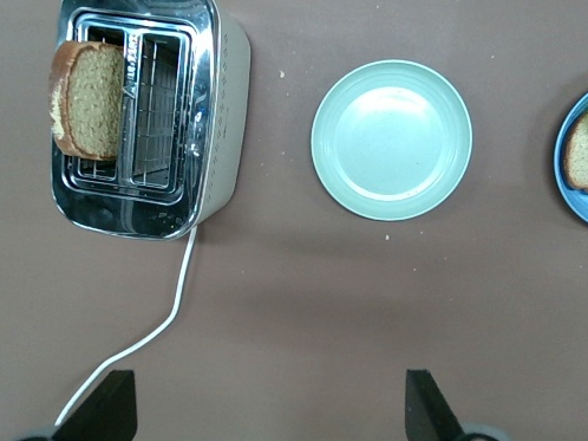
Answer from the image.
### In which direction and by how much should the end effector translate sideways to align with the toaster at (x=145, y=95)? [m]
left 0.14 meters

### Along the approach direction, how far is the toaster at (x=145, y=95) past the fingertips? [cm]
roughly 28 centimeters

